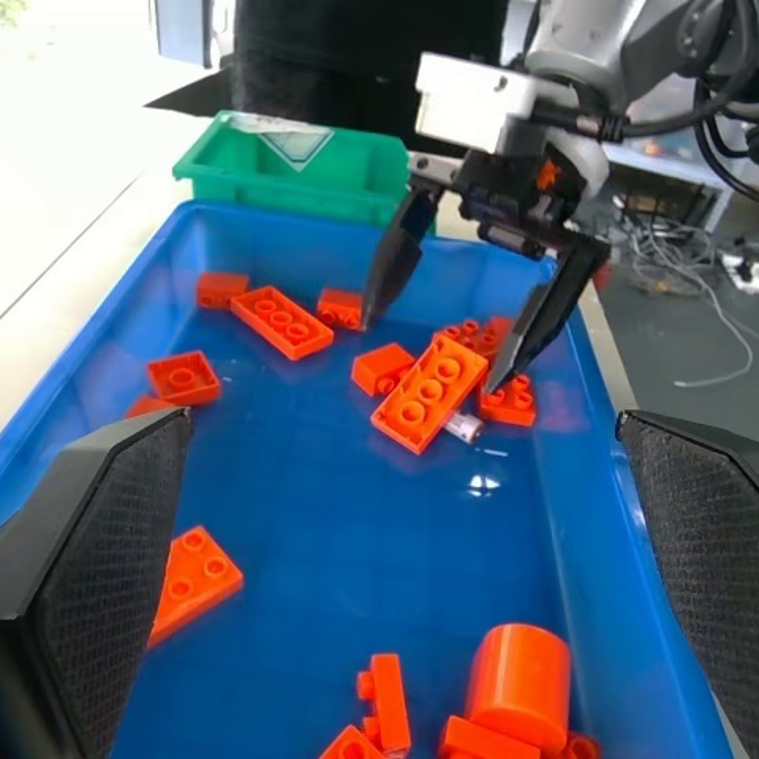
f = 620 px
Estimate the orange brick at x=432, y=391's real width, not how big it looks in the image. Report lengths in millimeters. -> approx. 32 millimeters
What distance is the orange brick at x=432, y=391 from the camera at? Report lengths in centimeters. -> approx. 31.6 centimeters
